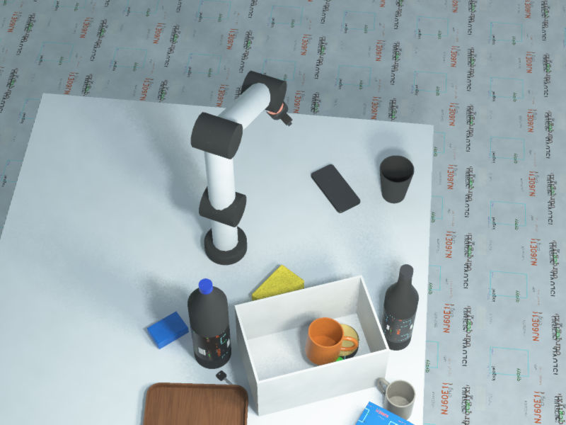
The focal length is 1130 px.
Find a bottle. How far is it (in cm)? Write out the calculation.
Pixel: (209, 325)
Opposite edges: (190, 325), (228, 322)
Size in the image = √((228 − 190)² + (325 − 322)²) = 38 px
Physical size ≈ 8.4 cm
Depth = focal length × physical size / size in the image = 1130 × 8.4 / 38 = 249.8 cm
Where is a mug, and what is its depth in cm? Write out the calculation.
Pixel: (326, 341)
Opposite edges: (309, 359), (342, 327)
Size in the image = √((342 − 309)² + (359 − 327)²) = 46 px
Physical size ≈ 10.5 cm
Depth = focal length × physical size / size in the image = 1130 × 10.5 / 46 = 257.9 cm
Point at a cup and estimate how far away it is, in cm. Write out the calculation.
Pixel: (395, 178)
Opposite edges: (396, 155), (396, 202)
Size in the image = 202 − 155 = 47 px
Physical size ≈ 12.2 cm
Depth = focal length × physical size / size in the image = 1130 × 12.2 / 47 = 293.3 cm
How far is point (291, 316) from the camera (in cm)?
264.7
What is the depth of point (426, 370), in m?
3.465
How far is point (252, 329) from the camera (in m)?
2.649
